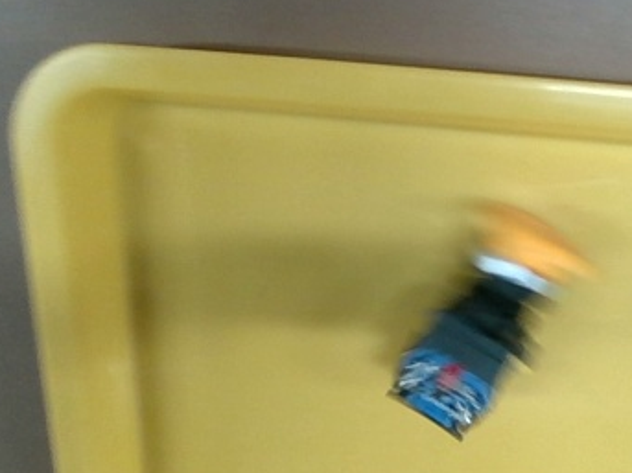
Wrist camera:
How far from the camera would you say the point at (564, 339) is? Approx. 27.5 centimetres.
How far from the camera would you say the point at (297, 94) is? Approx. 23.5 centimetres.
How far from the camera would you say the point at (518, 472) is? Approx. 30.0 centimetres.
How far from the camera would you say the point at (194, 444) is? Approx. 32.6 centimetres.
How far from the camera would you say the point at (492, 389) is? Approx. 25.0 centimetres.
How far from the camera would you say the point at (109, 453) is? Approx. 31.7 centimetres.
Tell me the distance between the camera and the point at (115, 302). Approx. 30.0 centimetres.
